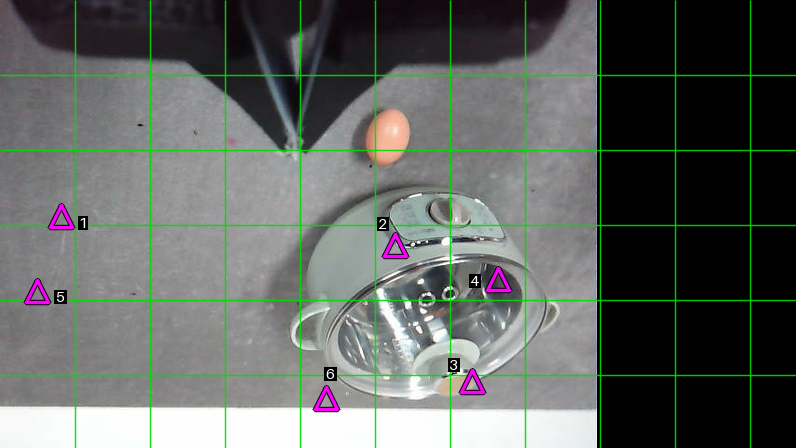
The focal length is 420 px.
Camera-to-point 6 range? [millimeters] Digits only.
761
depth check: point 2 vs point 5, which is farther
point 5
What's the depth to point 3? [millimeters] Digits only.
429
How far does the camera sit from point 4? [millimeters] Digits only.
478
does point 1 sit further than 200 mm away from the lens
yep
